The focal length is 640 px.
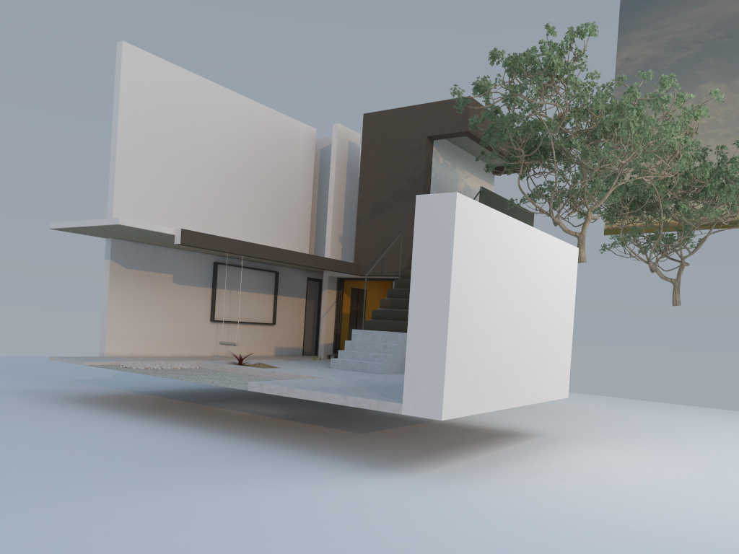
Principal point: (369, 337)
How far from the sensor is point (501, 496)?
20.3ft

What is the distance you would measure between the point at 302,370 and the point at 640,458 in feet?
17.5

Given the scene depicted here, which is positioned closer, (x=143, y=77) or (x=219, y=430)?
(x=219, y=430)

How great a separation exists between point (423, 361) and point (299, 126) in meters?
10.8

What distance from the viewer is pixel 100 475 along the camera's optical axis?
5999 millimetres

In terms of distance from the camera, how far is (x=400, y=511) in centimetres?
547

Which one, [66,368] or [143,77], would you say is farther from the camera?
[66,368]

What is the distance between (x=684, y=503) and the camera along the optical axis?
635cm

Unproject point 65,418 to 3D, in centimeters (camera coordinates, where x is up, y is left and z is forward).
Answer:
(-114, 426, 892)

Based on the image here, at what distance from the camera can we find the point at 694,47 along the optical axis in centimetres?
2170

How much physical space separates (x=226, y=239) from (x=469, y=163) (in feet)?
22.9

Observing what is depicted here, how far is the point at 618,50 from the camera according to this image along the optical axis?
77.2 feet

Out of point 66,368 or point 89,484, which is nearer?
point 89,484

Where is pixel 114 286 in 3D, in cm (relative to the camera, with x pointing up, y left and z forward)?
(95, 474, 1184)

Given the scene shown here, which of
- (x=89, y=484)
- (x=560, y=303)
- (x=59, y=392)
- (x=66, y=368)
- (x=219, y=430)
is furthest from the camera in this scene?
(x=66, y=368)

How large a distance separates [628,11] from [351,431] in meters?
21.6

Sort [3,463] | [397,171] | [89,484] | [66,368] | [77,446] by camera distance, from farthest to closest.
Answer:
[66,368], [397,171], [77,446], [3,463], [89,484]

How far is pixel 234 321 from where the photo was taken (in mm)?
14221

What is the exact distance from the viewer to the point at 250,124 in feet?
47.2

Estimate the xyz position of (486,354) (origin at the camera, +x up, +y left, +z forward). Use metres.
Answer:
(-0.20, -1.36, 7.40)

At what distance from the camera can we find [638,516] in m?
5.79

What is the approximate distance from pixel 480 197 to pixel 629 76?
13616mm

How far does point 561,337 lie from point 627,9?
1944 cm
